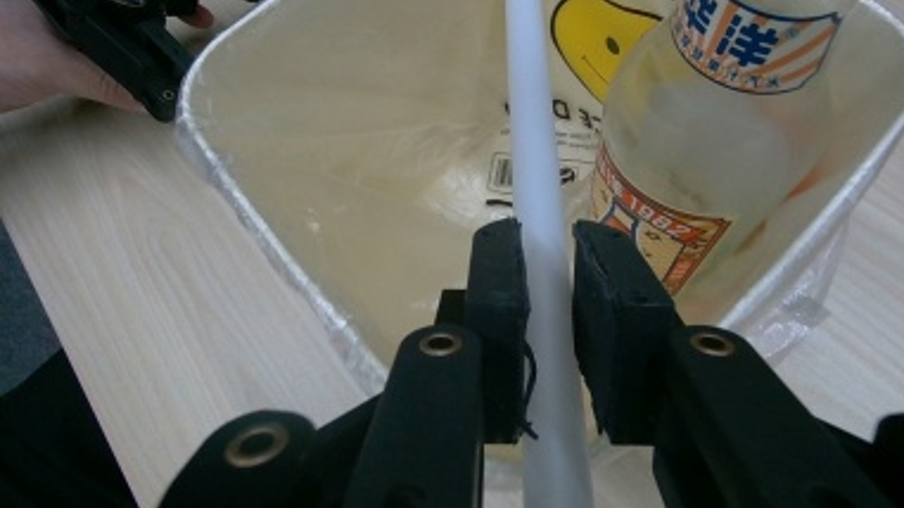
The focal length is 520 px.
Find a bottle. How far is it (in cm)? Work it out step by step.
Pixel: (715, 141)
Edges: (653, 31), (823, 153)
Span in pixels = sqrt((823 - 653)^2 + (153 - 31)^2) = 209 px
True span: about 5.4 cm
Distance = focal length * true span / span in pixels = 520 * 5.4 / 209 = 13.4 cm
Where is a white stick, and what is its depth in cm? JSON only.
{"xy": [556, 471], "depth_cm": 8.5}
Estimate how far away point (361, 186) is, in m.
0.22
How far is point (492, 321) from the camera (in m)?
0.07
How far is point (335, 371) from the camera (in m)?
0.25
